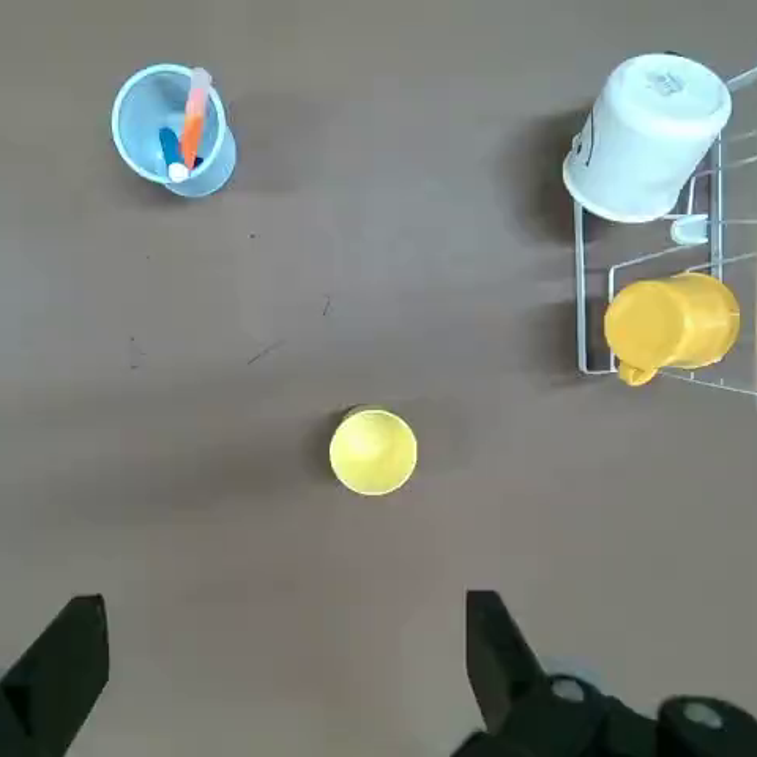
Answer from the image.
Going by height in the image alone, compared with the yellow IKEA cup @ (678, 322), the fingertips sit lower.
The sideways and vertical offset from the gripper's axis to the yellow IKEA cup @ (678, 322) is 0.260 m right and 0.064 m up.
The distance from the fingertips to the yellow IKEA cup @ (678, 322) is 0.393 m.
